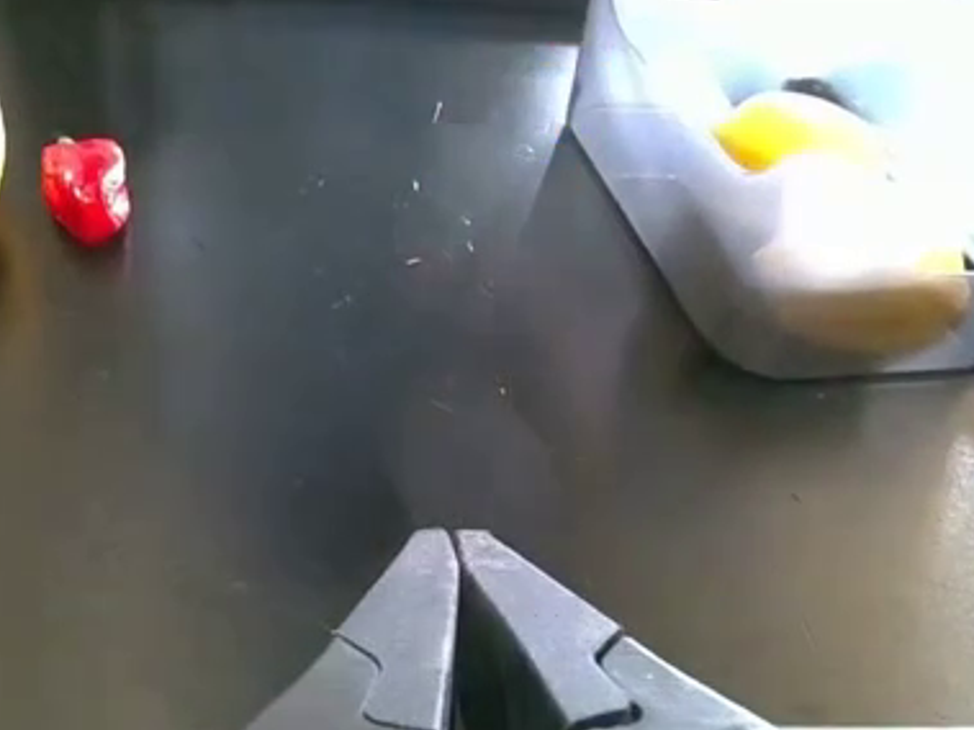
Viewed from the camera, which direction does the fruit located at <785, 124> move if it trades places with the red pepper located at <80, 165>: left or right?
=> left
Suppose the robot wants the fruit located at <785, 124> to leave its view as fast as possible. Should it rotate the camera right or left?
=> left
